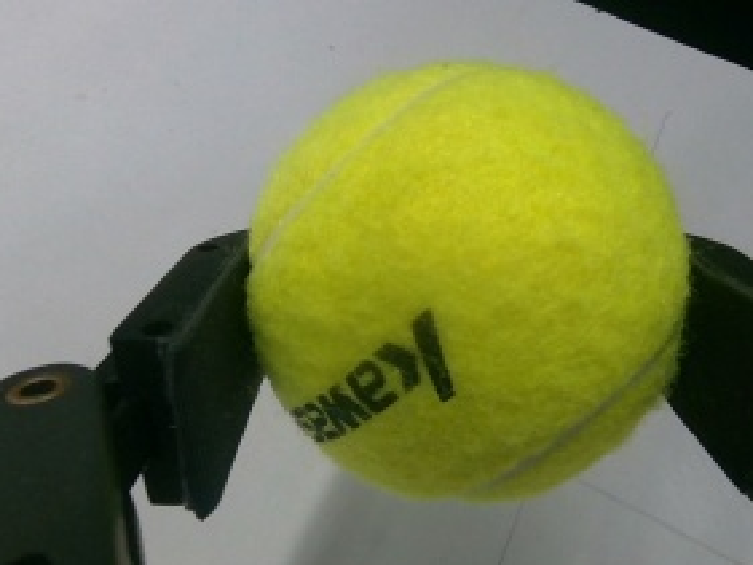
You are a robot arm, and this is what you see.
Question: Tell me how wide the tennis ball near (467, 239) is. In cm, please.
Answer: 6.6 centimetres

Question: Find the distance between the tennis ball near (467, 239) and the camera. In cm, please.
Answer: 7.3 centimetres

